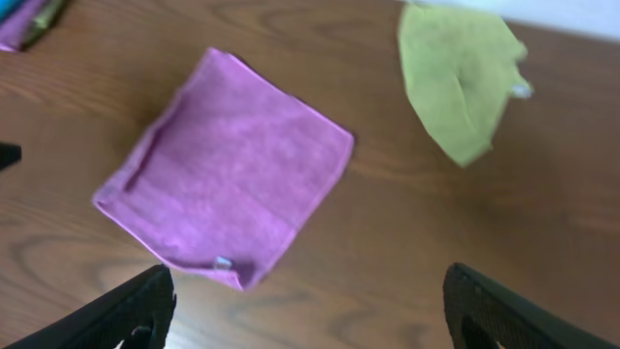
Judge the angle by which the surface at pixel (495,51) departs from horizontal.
21°
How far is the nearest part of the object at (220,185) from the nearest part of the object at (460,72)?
11.1 cm
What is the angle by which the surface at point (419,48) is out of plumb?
82°
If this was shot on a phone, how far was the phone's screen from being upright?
72°
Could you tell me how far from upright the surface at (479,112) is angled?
59°
